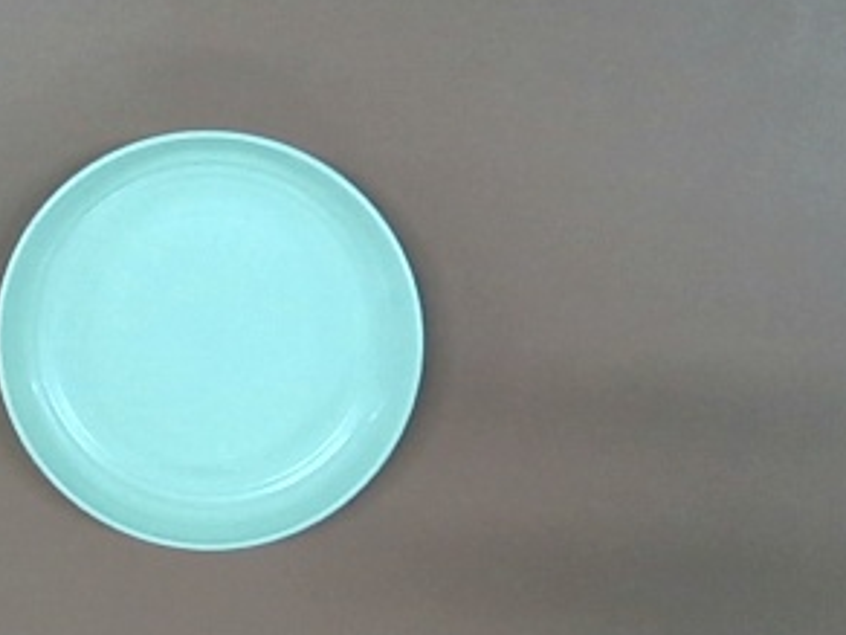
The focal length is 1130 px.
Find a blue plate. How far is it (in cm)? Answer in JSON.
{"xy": [210, 326], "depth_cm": 53.9}
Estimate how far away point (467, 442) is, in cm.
56.0
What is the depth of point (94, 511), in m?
0.544
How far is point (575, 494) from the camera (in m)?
0.566
